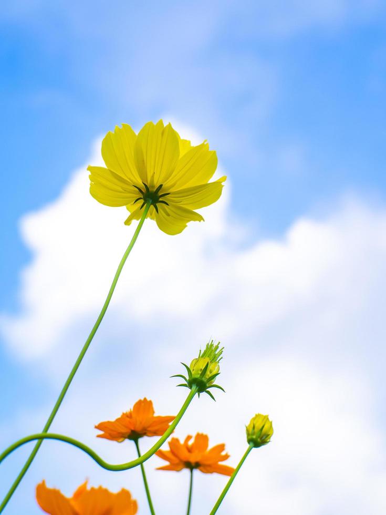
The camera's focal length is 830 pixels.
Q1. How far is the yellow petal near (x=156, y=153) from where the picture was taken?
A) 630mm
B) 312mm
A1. B

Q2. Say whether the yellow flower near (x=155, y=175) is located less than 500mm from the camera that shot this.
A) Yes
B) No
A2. A

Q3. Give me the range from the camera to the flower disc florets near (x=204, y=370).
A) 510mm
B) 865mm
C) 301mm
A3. C

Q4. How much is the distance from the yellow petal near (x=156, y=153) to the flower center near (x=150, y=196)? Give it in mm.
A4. 21mm

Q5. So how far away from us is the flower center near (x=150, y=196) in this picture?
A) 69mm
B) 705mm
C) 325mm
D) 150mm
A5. C

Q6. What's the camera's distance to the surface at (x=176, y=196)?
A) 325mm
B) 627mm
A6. A

